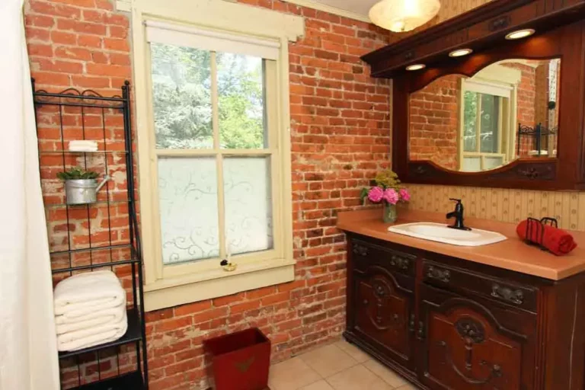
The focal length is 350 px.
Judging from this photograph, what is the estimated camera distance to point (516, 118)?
2197 millimetres

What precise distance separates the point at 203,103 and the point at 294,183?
2.80 feet

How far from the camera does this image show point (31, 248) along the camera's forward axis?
152cm

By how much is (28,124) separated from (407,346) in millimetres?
2463

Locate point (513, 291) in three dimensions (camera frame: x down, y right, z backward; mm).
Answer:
(467, 1073, -1680)

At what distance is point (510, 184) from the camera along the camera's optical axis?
7.32ft

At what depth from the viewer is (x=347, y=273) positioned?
2.88 m

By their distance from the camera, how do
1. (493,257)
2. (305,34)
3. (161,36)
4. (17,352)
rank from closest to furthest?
(17,352) < (493,257) < (161,36) < (305,34)

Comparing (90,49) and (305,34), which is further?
(305,34)

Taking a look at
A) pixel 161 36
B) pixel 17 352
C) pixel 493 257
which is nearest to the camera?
pixel 17 352

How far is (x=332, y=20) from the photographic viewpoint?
2691 millimetres

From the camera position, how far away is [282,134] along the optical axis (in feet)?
8.30

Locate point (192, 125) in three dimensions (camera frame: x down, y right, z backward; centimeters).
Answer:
(-46, -66, -228)

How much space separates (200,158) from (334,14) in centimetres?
154

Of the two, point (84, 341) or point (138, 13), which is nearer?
point (84, 341)

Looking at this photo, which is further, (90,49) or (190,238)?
(190,238)

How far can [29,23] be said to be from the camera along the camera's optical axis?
70.9 inches

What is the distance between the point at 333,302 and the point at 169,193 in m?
1.58

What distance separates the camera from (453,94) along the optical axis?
2.56 m

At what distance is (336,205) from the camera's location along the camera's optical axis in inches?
111

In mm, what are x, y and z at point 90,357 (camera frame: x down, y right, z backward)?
(935, -1162, -1990)

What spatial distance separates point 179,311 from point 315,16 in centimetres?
232

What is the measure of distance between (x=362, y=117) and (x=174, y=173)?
1.59m
